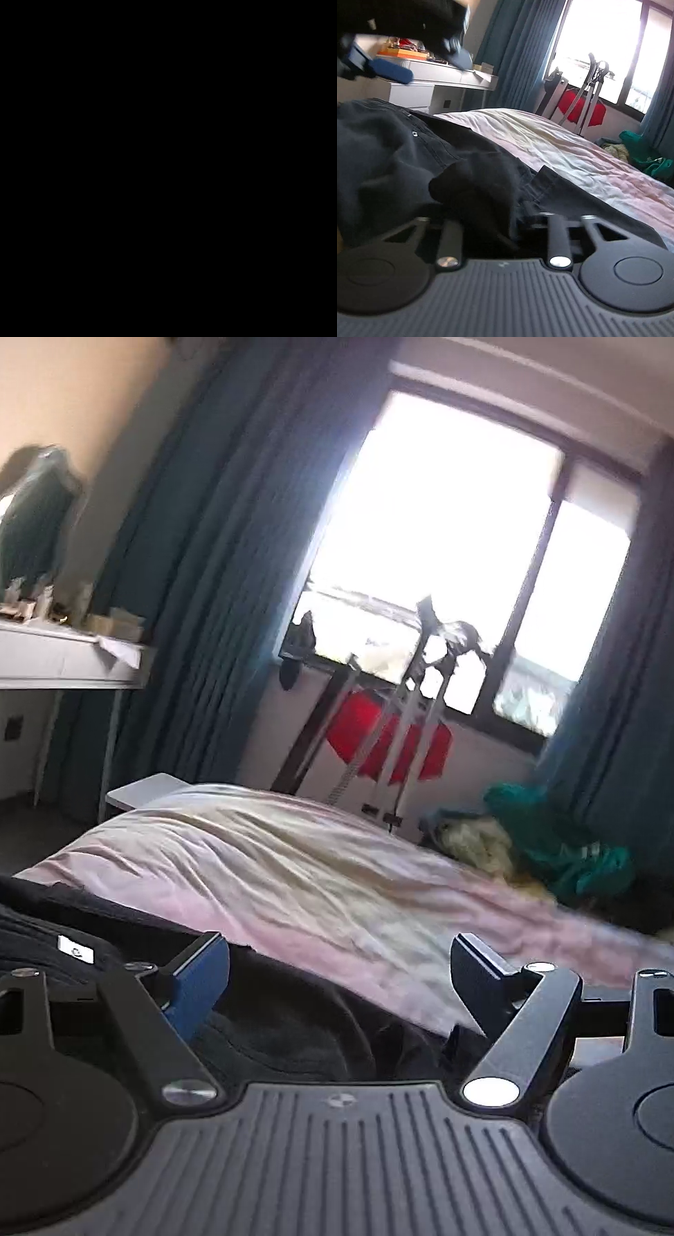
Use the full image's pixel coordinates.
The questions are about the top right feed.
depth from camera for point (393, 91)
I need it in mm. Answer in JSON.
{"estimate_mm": 982}
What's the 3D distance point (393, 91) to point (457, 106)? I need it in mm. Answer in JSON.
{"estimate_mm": 1187}
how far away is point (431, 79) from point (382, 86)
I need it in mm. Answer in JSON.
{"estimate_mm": 356}
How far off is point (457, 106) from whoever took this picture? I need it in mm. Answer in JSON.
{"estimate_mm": 2135}
